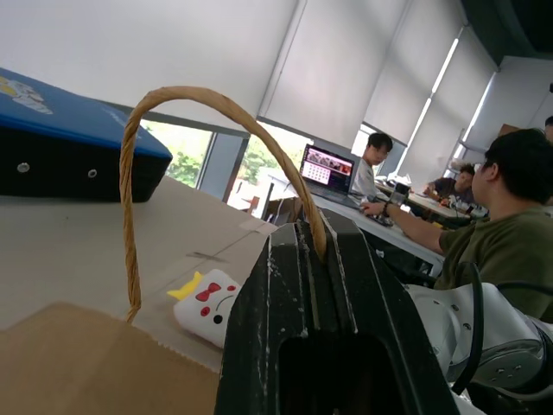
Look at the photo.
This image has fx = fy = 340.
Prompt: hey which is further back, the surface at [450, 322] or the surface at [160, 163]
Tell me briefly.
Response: Farther: the surface at [160, 163]

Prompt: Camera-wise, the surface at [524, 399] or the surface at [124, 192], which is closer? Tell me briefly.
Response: The surface at [124, 192].

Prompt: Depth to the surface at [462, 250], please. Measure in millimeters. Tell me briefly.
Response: Approximately 953 millimetres.

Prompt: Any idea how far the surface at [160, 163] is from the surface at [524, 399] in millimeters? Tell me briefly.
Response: Roughly 536 millimetres in a straight line.

